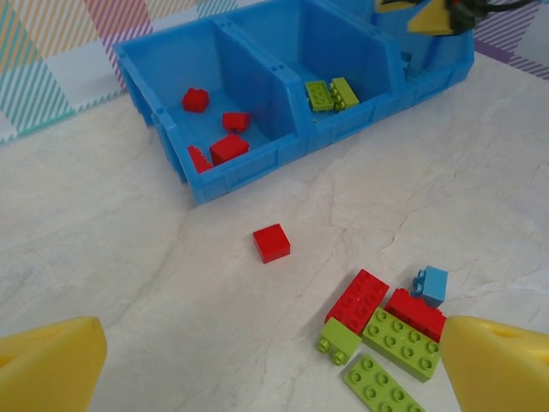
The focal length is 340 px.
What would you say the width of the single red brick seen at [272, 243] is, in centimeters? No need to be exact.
Approx. 3 cm.
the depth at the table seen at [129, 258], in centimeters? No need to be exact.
Approx. 37 cm.
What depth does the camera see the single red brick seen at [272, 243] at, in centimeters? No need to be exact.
Approx. 36 cm.
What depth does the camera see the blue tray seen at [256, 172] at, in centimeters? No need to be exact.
Approx. 41 cm.
